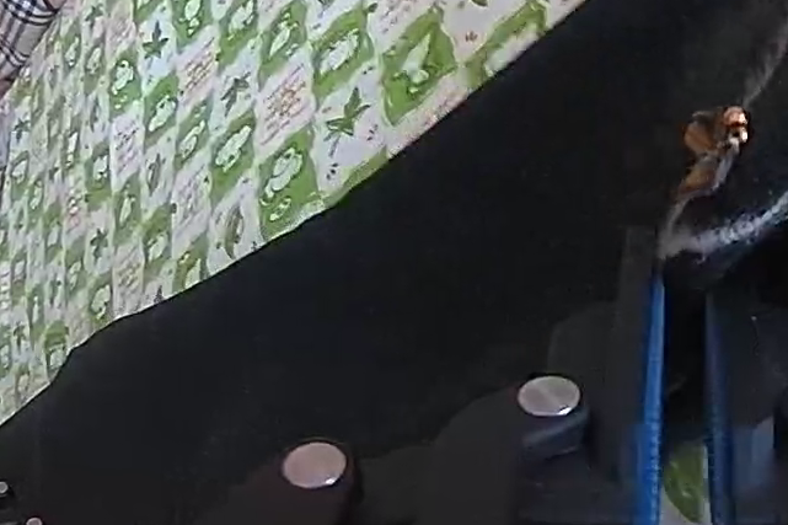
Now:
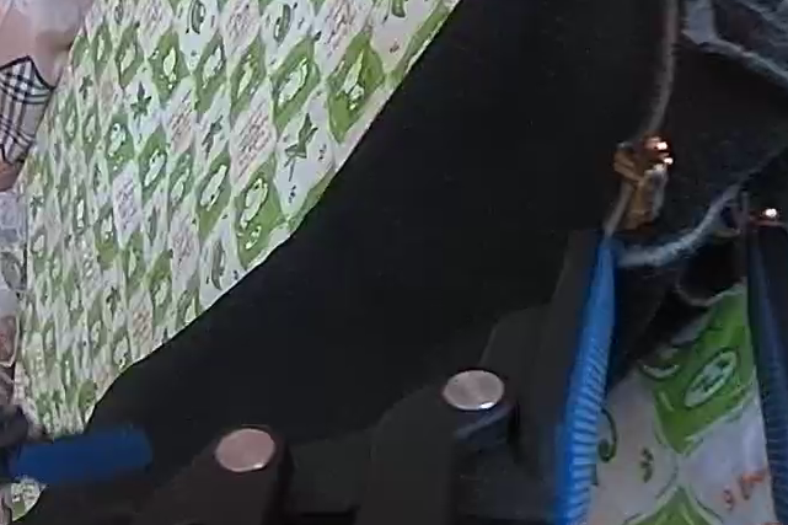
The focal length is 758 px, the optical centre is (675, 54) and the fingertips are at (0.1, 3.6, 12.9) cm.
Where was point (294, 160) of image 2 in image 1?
[337, 135]
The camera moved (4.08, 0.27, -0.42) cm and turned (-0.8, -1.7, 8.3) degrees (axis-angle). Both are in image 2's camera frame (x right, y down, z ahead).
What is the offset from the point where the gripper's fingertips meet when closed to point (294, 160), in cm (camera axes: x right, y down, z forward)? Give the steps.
Match in image 1: (337, 135)
Lens distortion: too large to triangulate
Depth ≈ 29.5 cm
Right of the camera ≈ -16.4 cm
Down from the camera ≈ 4.5 cm
From the fingertips = (right, down, depth) - fingertips = (-16.4, 4.5, 29.5) - (0.1, 3.6, 12.9) = (-16.5, 0.9, 16.6) cm
If I closed now, would that point be between the fingertips? no
